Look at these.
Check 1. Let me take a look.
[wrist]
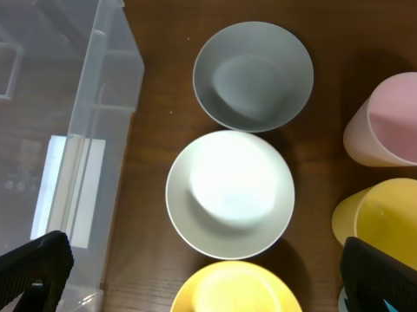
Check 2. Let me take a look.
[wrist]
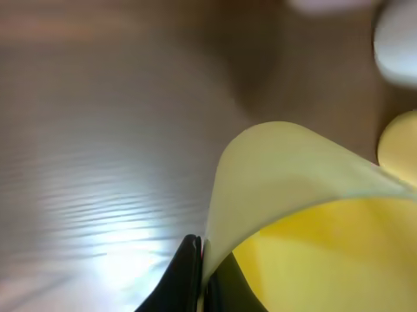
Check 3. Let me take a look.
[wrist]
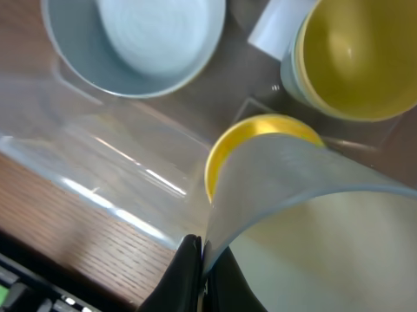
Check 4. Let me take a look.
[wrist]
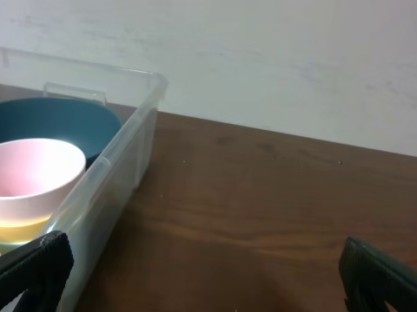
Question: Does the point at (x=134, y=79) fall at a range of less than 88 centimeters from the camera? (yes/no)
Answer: Yes

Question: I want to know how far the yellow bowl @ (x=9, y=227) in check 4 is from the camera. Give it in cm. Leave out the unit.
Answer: 16.7

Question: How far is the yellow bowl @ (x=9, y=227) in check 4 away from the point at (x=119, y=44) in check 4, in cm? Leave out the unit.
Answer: 49.0

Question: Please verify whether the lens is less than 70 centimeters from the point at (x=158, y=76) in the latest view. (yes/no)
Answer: Yes

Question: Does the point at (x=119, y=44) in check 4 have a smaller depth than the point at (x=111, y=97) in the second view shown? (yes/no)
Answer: No

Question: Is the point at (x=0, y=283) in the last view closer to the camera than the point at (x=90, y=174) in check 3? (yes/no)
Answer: Yes

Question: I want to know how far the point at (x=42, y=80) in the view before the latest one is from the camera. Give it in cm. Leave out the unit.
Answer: 26.5

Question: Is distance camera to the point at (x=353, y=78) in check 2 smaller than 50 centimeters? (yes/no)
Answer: Yes

